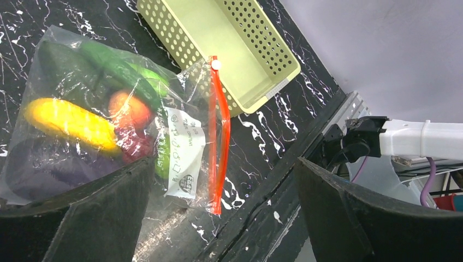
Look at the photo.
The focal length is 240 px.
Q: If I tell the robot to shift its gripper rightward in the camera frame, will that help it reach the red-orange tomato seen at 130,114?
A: No.
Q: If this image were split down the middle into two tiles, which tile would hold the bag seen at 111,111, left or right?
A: Left.
